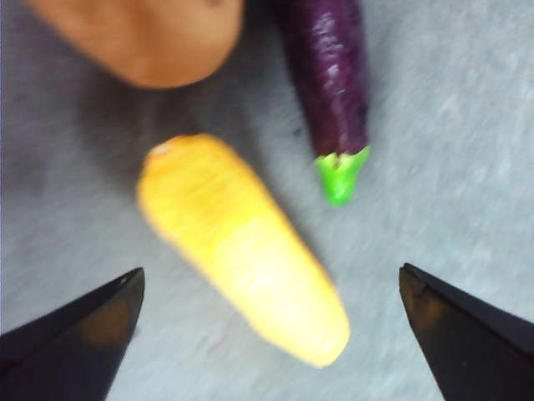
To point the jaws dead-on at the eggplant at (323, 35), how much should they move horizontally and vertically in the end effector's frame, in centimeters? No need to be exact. right: 2 centimeters / up: 8 centimeters
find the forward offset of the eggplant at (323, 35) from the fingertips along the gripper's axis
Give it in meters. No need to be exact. about 0.06 meters
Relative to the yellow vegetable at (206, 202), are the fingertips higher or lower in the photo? lower
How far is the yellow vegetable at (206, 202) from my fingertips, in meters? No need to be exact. about 0.04 meters
